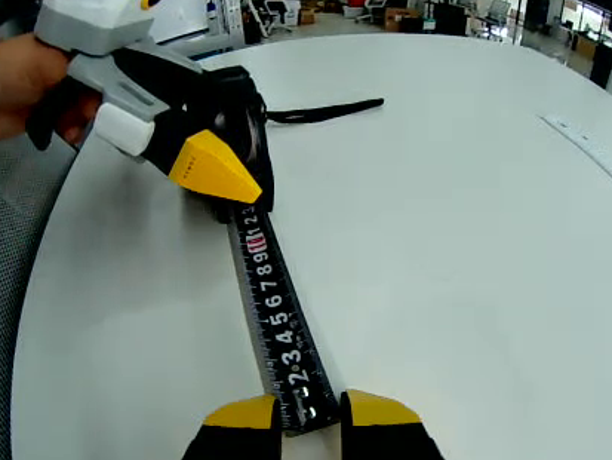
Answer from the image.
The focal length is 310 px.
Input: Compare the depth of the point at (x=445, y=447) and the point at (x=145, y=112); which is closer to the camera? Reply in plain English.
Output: The point at (x=445, y=447), by the look of it.
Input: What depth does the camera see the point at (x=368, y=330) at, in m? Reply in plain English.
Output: I'd say 0.142 meters.
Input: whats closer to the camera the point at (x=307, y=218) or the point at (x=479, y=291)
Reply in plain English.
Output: The point at (x=479, y=291) is nearer.
